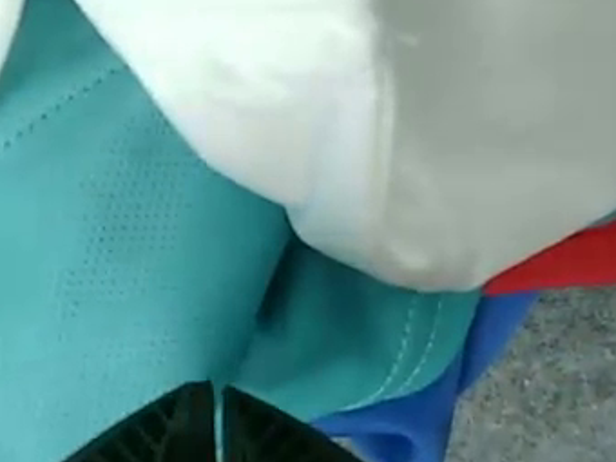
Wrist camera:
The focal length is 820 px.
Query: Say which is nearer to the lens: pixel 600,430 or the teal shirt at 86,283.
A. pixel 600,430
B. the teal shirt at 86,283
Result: B.
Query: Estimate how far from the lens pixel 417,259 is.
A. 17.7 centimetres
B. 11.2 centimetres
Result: B.
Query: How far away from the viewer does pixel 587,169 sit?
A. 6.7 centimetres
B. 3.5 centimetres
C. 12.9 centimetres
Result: C.
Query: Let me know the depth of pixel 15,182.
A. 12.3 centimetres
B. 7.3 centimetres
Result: A.
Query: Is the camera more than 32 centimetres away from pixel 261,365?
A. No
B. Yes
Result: A.
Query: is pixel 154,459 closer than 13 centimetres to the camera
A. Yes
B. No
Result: A.
